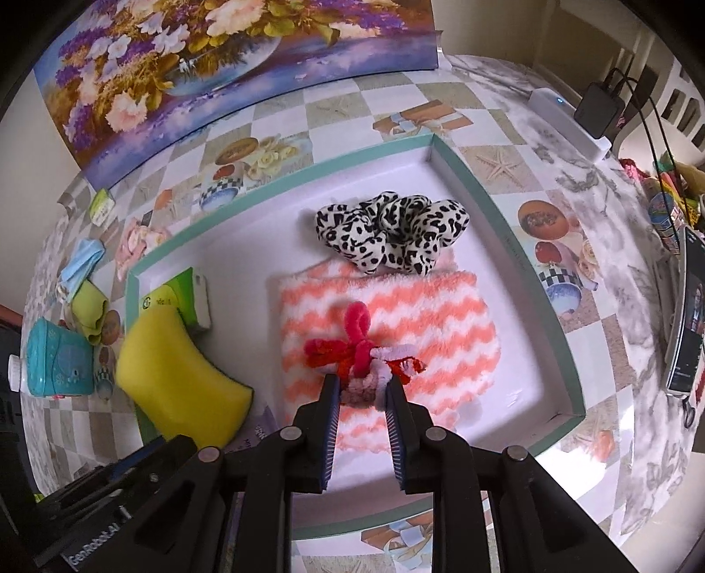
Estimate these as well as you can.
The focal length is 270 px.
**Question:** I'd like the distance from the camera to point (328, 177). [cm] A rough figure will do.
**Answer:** 19 cm.

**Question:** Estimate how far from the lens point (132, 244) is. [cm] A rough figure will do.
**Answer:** 19 cm.

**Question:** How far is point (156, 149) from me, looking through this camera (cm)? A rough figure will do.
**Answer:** 27 cm.

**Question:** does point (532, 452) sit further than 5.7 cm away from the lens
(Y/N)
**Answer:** Y.

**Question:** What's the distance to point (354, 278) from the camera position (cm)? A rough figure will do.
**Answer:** 16 cm.

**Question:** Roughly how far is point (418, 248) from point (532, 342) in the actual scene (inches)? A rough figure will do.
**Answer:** 4 in.

